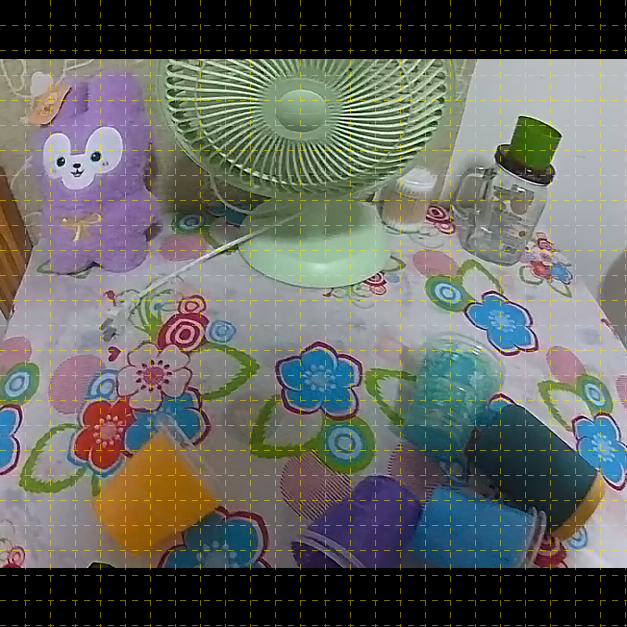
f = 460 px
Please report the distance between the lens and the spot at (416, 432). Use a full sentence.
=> The range from the camera to the spot at (416, 432) is 33.6 centimetres.
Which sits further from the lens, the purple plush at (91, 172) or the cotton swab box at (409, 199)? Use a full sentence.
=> Of the cotton swab box at (409, 199) and the purple plush at (91, 172), the more distant from the viewpoint is the cotton swab box.
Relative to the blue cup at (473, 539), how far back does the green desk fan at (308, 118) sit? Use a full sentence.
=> Along the viewing axis, the green desk fan at (308, 118) lies beyond the blue cup at (473, 539) by 5.3 centimetres.
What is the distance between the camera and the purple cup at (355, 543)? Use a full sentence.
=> The camera sees the purple cup at (355, 543) at a depth of 23.6 centimetres.
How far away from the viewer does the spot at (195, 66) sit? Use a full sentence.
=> The spot at (195, 66) has a depth from the camera of 28.8 centimetres.
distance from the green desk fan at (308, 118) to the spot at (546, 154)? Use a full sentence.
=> distance from the green desk fan at (308, 118) to the spot at (546, 154) is roughly 29.8 centimetres
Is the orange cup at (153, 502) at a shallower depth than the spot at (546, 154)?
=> Yes.
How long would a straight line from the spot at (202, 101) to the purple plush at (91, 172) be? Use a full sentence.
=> Going straight from the spot at (202, 101) to the purple plush at (91, 172) covers 17.6 centimetres.
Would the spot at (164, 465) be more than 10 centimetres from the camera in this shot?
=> Yes.
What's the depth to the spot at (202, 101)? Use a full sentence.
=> The z-distance from the camera to the spot at (202, 101) is 30.9 centimetres.
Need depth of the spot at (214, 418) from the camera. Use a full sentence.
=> Along the camera's viewing axis, the spot at (214, 418) is 36.5 centimetres out.
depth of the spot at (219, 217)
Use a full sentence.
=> Along the camera's viewing axis, the spot at (219, 217) is 56.6 centimetres out.
